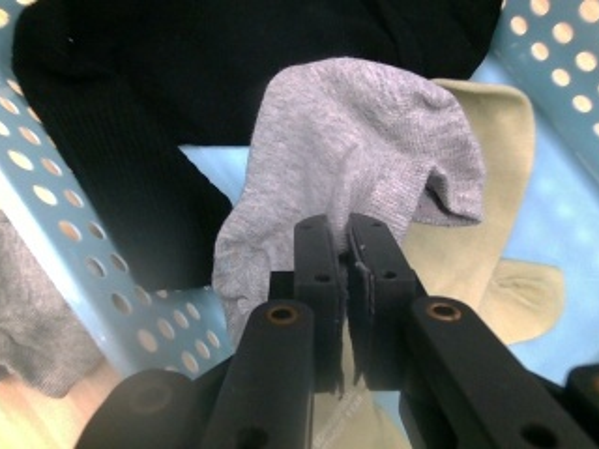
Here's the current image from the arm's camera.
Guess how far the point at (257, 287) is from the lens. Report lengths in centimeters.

Approximately 14.9 cm.

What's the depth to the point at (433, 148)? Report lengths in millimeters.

That's 135 mm.

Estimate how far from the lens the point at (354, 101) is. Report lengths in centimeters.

Roughly 13.0 cm.

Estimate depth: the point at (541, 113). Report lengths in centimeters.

Somewhere near 20.1 cm.

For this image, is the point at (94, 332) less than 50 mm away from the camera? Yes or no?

no

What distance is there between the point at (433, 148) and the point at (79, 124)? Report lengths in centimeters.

Straight line: 14.4 cm.

